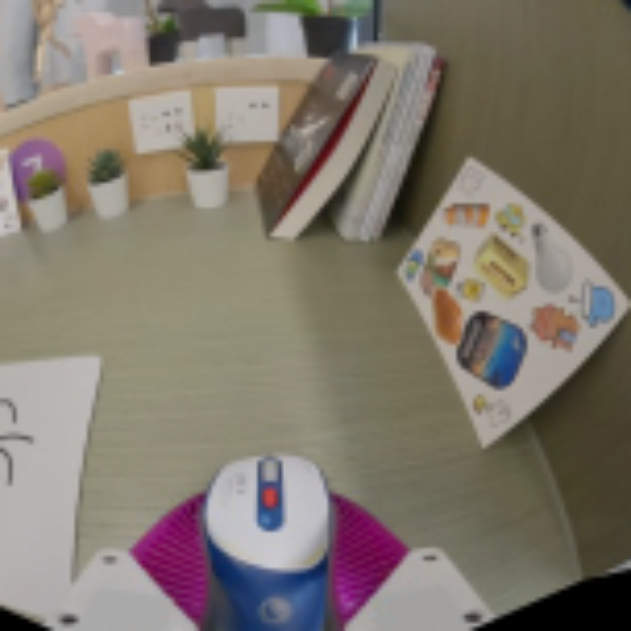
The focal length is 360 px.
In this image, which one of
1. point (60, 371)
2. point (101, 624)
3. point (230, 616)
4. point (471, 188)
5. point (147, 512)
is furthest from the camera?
point (471, 188)

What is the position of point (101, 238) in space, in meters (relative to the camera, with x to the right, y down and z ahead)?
(-0.269, -0.107, 0.404)

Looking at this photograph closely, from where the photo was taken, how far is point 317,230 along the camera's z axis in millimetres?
438

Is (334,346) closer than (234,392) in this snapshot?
No

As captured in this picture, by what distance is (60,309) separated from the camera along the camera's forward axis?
300 millimetres

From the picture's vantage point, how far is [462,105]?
0.956 feet

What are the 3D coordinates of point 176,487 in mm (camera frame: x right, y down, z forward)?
(-82, 104, 190)

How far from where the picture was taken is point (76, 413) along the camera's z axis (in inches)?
8.46

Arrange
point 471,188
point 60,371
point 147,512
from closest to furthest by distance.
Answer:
point 147,512 → point 60,371 → point 471,188

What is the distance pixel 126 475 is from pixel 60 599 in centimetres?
9.8

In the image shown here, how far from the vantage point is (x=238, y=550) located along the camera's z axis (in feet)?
0.327

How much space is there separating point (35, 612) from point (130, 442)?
0.465 feet

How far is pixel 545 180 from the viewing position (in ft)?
0.709

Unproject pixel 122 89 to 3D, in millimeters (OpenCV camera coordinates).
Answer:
(-249, -330, 380)

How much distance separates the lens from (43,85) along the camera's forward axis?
422mm

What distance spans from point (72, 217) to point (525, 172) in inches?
22.80

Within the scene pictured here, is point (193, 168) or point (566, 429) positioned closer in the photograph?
point (566, 429)

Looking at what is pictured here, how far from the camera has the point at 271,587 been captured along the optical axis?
94mm

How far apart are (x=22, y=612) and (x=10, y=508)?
7.7 cm

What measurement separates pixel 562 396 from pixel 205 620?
0.261 meters

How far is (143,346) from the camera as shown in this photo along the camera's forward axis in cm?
27.4

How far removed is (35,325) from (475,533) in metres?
0.412

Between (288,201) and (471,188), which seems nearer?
(471,188)
